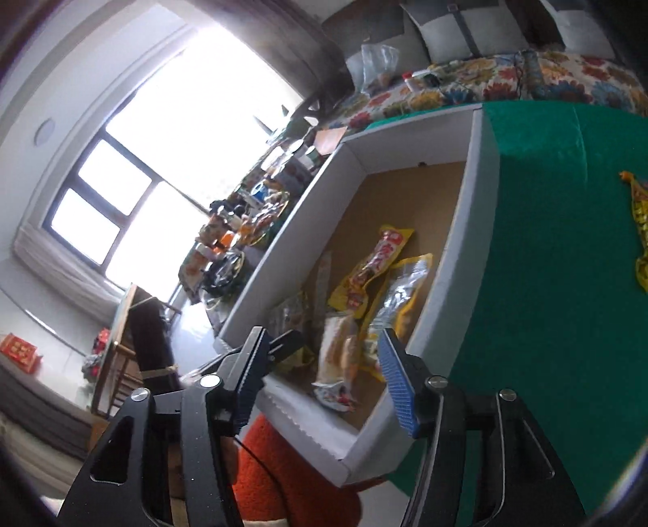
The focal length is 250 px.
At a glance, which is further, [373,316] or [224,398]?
[373,316]

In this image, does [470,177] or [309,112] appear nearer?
[470,177]

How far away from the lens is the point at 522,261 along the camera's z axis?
217 millimetres

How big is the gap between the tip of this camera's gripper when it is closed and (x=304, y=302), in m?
0.257

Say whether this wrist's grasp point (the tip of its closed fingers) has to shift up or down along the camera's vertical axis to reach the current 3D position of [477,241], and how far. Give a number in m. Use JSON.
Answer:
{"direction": "up", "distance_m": 0.064}

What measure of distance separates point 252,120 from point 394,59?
6.651ft

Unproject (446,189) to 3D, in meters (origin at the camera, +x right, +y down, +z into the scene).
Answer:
(0.201, -0.127, 0.352)

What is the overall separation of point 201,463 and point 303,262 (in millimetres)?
428

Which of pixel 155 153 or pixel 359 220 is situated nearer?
pixel 359 220

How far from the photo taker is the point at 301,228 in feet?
1.488

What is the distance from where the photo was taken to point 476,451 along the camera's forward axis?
15.1cm

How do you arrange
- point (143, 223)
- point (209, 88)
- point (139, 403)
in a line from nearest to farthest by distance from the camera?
1. point (139, 403)
2. point (209, 88)
3. point (143, 223)

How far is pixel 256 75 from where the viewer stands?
1.491m

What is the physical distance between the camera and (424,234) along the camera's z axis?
33.8cm

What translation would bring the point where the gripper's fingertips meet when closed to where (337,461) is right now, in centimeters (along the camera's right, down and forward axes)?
(1.1, 10.6, 1.6)

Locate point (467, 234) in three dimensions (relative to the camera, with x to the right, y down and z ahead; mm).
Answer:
(129, -31, 194)

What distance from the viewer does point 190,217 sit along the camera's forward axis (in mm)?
2690

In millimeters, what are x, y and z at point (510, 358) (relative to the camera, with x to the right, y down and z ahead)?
(183, 86, 179)

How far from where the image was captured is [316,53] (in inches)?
50.99

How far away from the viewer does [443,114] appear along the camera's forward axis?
1.014 ft

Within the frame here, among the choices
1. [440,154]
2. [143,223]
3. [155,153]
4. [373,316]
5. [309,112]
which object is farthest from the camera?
[143,223]

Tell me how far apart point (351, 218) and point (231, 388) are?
1.434 ft

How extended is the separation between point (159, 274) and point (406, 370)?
3.173 metres

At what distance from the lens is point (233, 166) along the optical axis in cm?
261.0

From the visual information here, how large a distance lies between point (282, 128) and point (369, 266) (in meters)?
1.491

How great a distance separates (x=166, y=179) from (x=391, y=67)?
96.52 inches

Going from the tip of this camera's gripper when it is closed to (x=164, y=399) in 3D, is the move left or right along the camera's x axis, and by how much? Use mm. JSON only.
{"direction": "left", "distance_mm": 57}
